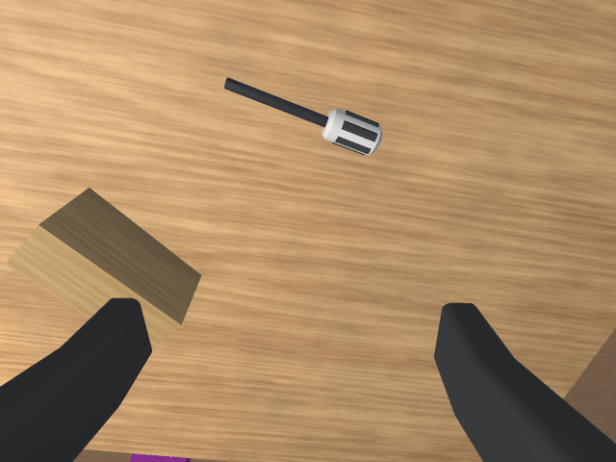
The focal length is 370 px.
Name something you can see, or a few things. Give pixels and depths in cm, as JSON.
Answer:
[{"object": "screwdriver", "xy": [334, 125], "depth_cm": 26.1}, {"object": "block", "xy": [107, 264], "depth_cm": 27.0}]

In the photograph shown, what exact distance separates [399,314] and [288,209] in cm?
16.0

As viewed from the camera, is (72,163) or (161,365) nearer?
(72,163)

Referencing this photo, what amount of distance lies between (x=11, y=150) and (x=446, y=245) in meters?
0.37

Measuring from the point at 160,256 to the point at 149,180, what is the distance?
0.07 metres

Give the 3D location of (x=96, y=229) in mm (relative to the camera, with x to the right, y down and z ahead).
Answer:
(-160, -1, 282)

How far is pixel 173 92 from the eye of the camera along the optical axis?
272 millimetres

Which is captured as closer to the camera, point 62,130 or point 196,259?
point 62,130

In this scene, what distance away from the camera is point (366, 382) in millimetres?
420

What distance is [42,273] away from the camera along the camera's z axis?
0.26 metres

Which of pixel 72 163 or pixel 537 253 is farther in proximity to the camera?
pixel 537 253

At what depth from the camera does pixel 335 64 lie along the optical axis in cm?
26.5

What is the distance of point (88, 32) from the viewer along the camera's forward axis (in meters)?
0.25

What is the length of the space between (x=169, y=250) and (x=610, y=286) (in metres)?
0.42

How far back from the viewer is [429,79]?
0.888ft

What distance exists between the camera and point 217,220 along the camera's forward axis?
0.32 metres

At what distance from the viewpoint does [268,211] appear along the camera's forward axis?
0.32 m

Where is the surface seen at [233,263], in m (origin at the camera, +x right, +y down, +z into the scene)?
(-0.068, 0.030, 0.342)
